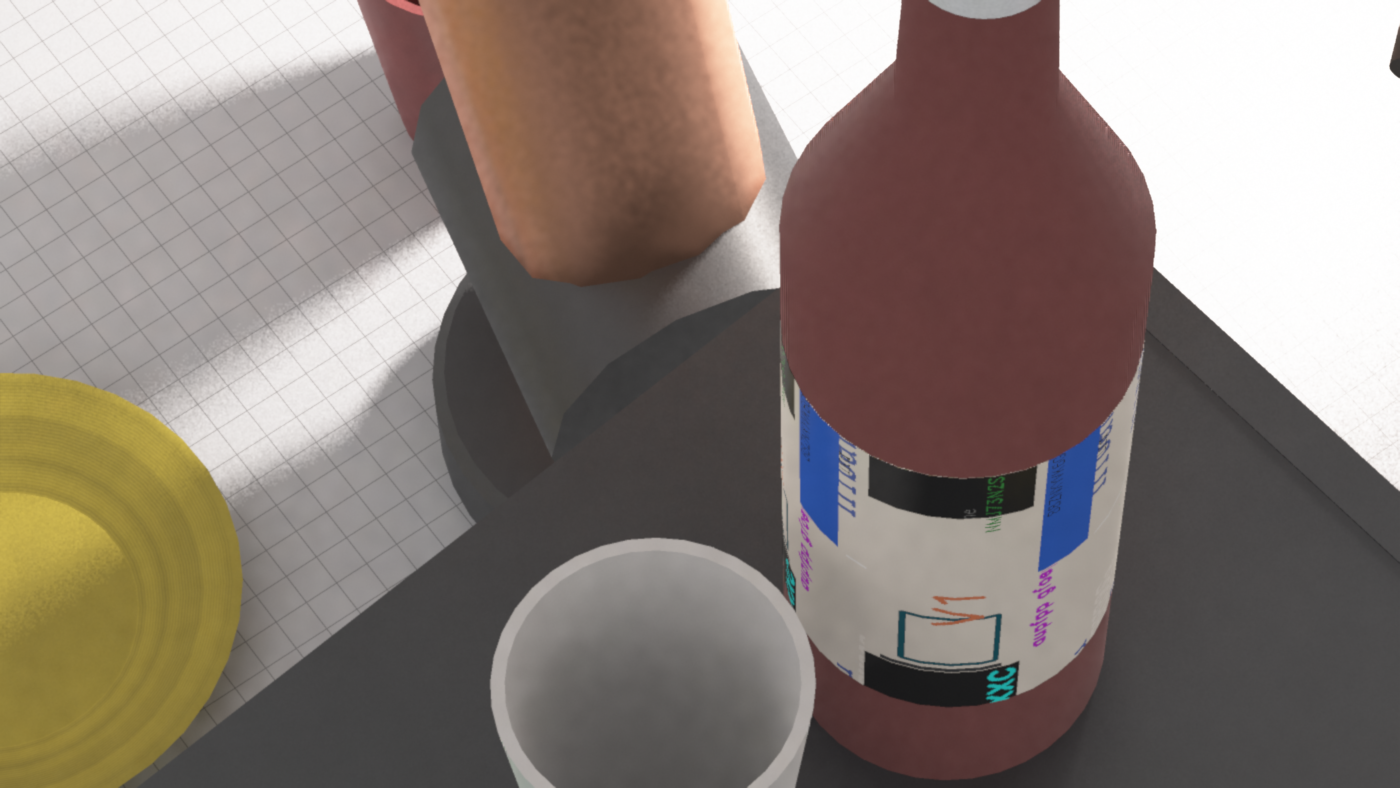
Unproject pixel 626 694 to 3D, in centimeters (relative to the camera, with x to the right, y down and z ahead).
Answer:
(-1.6, 6.7, 102.4)

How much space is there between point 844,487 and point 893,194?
96 mm

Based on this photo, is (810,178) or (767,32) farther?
(767,32)

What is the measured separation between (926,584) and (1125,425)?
5.6 cm

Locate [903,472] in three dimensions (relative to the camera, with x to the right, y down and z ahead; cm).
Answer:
(4.2, 1.6, 93.8)

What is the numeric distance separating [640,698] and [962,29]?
0.243m

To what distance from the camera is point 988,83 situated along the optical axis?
33.40 inches

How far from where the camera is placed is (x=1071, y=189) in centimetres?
88.5

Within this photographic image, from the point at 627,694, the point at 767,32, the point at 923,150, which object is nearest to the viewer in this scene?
the point at 923,150

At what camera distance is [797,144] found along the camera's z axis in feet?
4.973

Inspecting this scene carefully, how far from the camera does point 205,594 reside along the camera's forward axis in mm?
1422

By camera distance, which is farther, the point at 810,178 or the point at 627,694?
the point at 627,694

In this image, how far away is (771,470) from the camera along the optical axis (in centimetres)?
110.7

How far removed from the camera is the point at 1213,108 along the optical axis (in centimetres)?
151.9

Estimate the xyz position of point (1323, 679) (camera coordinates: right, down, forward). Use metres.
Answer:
(0.147, 0.067, 1.077)

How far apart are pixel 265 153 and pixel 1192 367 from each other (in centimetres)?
48.6

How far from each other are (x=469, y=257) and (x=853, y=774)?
338 mm

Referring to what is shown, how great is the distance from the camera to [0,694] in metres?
1.420

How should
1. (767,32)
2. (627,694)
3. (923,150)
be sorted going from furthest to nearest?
(767,32) → (627,694) → (923,150)

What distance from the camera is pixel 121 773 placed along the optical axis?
1.388 m

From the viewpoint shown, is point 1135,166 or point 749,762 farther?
point 749,762

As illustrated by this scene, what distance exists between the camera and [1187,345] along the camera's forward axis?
112.1cm
